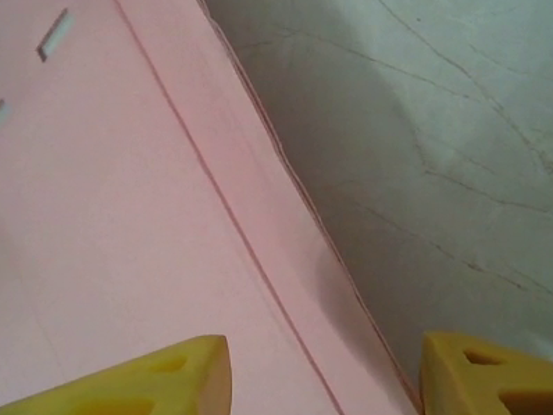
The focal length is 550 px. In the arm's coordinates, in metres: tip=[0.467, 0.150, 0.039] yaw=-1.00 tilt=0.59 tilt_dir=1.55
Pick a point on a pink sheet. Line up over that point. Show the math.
Pink sheet: pixel (86, 186)
Going straight down, the gripper lands at: (380, 311)
Offset right in the image ≈ -0.093 m
Offset up in the image ≈ 0.018 m
Image right, in the arm's axes = (cos(yaw), sin(yaw)) = (cos(-1.00), sin(-1.00)) = (0.540, -0.841)
Image up, in the arm's axes = (-sin(yaw), cos(yaw)) = (0.841, 0.540)
Move = offset right · image right + offset up · image up = -0.093 · (0.540, -0.841) + 0.018 · (0.841, 0.540) = (-0.035, 0.088) m
New position = tip + move = (0.467, 0.150) + (-0.035, 0.088) = (0.432, 0.238) m
Length of the move = √((-0.035)² + 0.088²) = 0.095 m
Lined up to begin with (within 0.02 m)? 0.095 ≥ 0.02, so no
